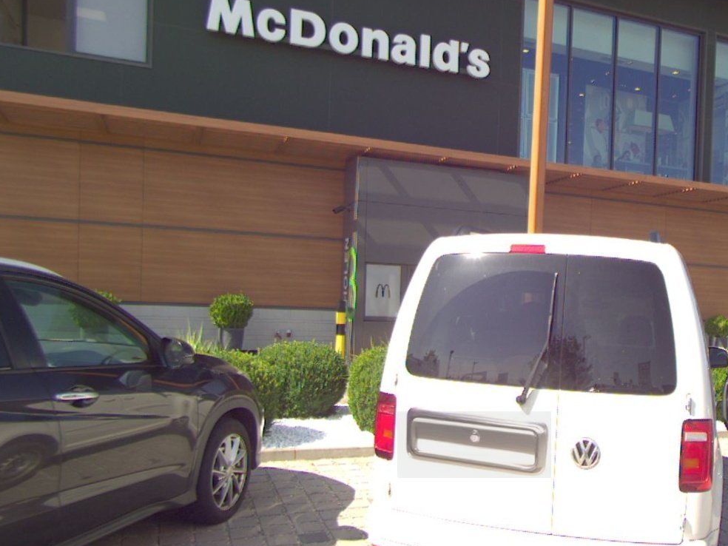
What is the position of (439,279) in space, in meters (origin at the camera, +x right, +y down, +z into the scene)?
(0.40, 0.03, 3.81)

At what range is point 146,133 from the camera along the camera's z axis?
1394 centimetres

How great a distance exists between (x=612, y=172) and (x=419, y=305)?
12.2 m

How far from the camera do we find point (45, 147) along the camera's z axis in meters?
13.6

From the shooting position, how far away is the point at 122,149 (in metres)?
13.8

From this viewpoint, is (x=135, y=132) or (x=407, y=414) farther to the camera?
(x=135, y=132)

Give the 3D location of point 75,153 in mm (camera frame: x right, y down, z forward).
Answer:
(-4793, -1912, 13675)

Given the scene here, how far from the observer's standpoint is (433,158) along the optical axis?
14310 mm

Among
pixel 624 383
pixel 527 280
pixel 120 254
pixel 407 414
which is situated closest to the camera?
pixel 624 383

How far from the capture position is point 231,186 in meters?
14.3

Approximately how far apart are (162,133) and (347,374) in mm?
8098

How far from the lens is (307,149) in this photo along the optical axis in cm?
1454

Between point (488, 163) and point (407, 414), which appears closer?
point (407, 414)

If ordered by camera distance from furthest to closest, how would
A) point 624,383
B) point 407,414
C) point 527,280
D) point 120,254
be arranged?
point 120,254 > point 407,414 > point 527,280 > point 624,383

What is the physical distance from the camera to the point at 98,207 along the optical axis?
13.7m

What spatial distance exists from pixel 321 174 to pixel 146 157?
10.1 feet

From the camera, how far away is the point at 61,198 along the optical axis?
13.6 meters

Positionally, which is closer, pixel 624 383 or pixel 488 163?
pixel 624 383

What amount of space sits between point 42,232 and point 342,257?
5.03 meters

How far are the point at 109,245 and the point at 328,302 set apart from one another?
3908 millimetres

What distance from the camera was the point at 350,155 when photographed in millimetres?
14585

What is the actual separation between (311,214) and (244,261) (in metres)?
1.53

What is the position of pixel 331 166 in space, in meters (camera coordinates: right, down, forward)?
(-0.57, -1.99, 14.75)
